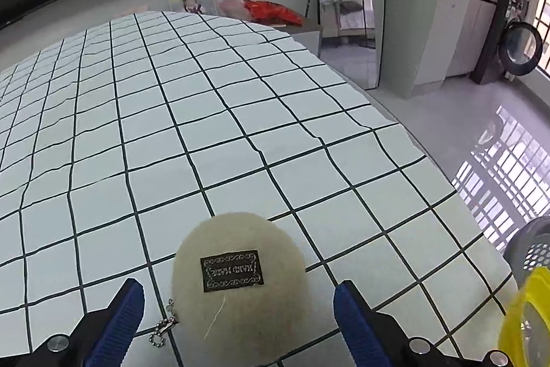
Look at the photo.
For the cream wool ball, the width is 2.2 in.
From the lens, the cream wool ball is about 4.5 in away.
